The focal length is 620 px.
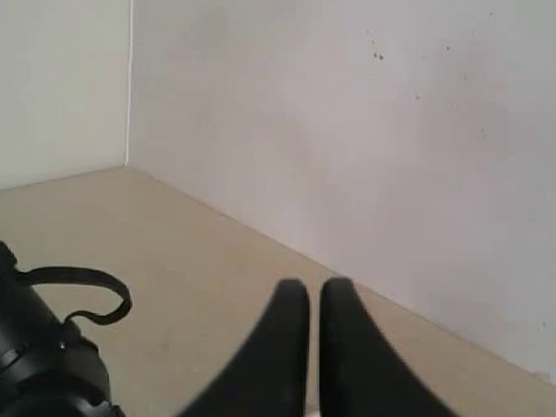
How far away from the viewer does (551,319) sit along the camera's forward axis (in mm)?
698

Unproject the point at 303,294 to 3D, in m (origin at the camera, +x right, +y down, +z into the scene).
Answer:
(0.005, 0.015, 0.110)

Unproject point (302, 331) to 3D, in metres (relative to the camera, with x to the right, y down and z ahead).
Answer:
(0.004, 0.019, 0.097)

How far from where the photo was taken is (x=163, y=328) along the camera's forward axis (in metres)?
0.74

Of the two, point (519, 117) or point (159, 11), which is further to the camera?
point (159, 11)

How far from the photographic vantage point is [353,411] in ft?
0.24

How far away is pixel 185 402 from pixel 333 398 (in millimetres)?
578

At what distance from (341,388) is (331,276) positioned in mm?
820

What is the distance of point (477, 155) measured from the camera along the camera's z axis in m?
0.71

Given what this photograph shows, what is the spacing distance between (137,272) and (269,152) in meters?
0.26

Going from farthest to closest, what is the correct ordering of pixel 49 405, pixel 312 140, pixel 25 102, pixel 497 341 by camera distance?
1. pixel 25 102
2. pixel 312 140
3. pixel 497 341
4. pixel 49 405

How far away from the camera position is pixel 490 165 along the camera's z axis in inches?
27.72

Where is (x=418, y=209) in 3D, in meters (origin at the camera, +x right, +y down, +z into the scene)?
(0.181, 0.002, 0.785)

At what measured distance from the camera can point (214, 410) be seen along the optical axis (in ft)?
0.25

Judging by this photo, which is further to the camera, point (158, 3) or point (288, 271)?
point (158, 3)

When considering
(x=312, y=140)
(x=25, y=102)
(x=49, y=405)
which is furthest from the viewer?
(x=25, y=102)

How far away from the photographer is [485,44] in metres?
0.67

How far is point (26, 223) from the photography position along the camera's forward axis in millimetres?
939

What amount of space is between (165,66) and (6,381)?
80.3cm

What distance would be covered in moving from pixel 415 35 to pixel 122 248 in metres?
0.50

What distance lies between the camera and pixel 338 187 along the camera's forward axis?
0.87m

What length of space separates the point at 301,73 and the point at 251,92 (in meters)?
0.11
